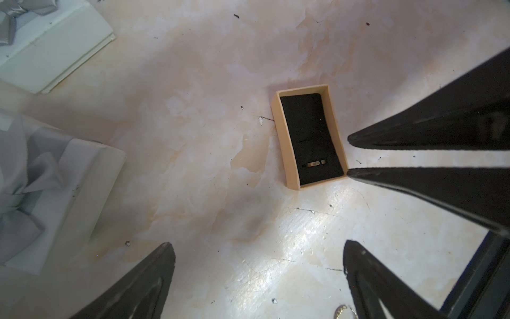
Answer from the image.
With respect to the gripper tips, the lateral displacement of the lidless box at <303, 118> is 4 cm to the right.
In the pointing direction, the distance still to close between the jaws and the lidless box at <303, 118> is 9 cm.
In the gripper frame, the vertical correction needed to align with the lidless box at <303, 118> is 4 cm up.
